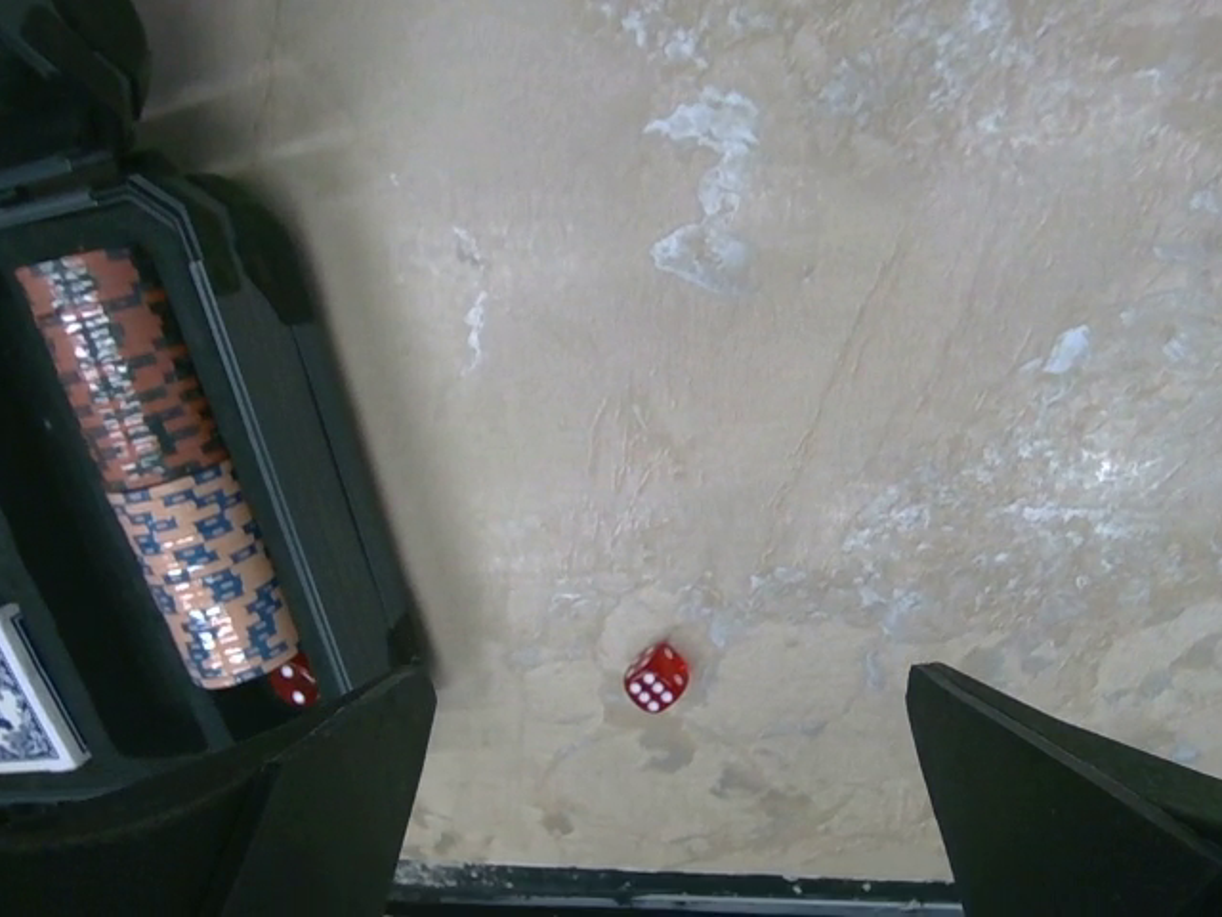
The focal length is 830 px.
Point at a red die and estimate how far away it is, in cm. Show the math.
Pixel: (659, 669)
Endpoints: (634, 701), (681, 654)
Span in pixels = √((681 − 634)² + (701 − 654)²) = 66 px
Real span ≈ 2.4 cm
Distance from the camera = focal length × real span ÷ span in pixels = 830 × 2.4 ÷ 66 = 30.2 cm
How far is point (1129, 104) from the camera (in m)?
0.224
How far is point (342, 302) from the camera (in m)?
0.287
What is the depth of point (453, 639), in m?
0.326
